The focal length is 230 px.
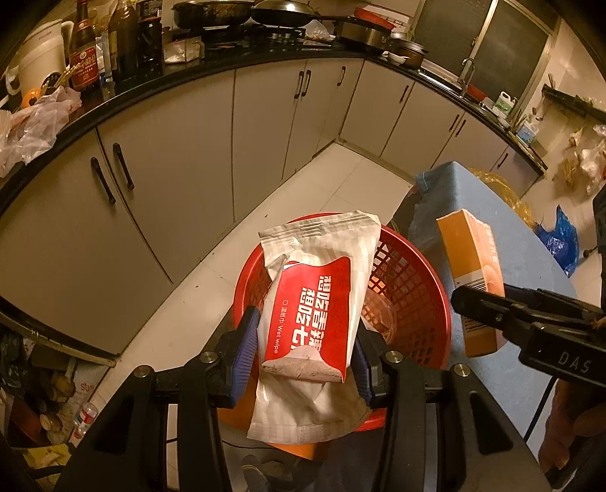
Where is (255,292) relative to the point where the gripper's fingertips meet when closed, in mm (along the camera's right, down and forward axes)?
(-41, 2, 72)

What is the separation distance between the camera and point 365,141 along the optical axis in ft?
5.14

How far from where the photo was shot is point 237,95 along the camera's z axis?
545 millimetres

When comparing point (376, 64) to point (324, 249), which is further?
point (376, 64)

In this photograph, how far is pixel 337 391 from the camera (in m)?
0.09

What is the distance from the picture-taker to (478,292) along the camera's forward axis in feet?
0.36

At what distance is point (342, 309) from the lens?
0.10 meters

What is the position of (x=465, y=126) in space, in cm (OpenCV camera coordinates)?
(104.6, -79.5, 104.9)

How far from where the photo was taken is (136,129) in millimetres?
345

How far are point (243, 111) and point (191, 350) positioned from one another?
33.62 inches

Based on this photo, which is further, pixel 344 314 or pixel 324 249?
pixel 324 249

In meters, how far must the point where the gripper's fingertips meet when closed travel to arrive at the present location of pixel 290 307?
0.03

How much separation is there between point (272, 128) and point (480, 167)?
137.5 centimetres

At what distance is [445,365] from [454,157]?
159.0 cm

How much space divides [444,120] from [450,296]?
4.808 ft

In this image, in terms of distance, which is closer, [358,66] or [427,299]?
[427,299]

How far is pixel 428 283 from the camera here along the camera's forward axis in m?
0.22

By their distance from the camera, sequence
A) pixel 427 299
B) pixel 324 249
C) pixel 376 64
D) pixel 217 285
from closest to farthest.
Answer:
pixel 324 249 < pixel 427 299 < pixel 217 285 < pixel 376 64

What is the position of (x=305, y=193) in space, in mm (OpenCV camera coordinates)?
(22, -330, 1305)

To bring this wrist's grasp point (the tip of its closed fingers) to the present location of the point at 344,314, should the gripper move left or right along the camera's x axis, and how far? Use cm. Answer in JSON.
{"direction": "right", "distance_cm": 1.9}

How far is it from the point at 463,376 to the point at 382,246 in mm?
206

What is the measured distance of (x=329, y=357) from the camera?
0.285 feet

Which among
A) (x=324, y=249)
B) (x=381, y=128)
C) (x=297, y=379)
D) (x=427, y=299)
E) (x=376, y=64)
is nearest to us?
(x=297, y=379)

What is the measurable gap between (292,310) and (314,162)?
1.52 metres

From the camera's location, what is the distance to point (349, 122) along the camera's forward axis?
1.52m

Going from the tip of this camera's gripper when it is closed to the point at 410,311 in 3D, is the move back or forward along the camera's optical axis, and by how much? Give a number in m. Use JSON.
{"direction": "forward", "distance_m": 0.111}

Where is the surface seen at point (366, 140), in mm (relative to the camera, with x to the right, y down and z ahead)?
(486, -829, 1546)
